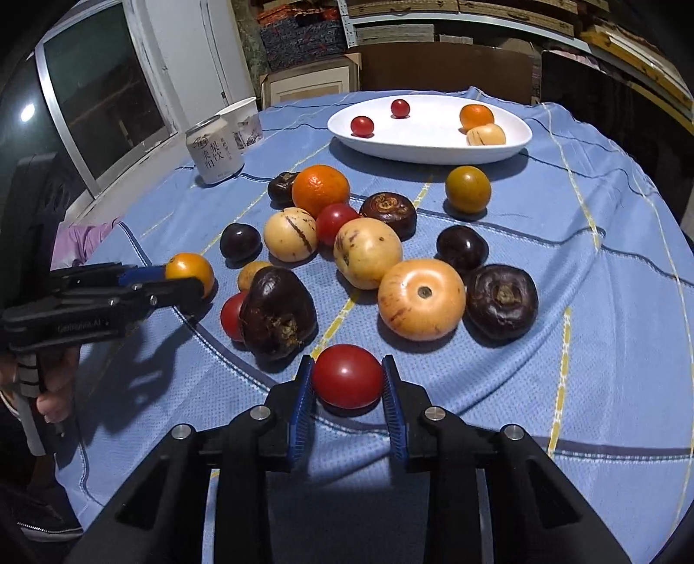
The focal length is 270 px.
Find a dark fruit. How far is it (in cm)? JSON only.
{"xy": [502, 294], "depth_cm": 11.9}
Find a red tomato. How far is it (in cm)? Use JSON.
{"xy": [348, 375], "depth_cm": 10.5}
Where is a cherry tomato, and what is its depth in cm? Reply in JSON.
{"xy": [362, 126], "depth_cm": 27.9}
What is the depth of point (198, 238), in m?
0.24
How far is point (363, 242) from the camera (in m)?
0.14
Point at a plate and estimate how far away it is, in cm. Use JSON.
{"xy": [425, 138], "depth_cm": 27.8}
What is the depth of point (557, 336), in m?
0.12
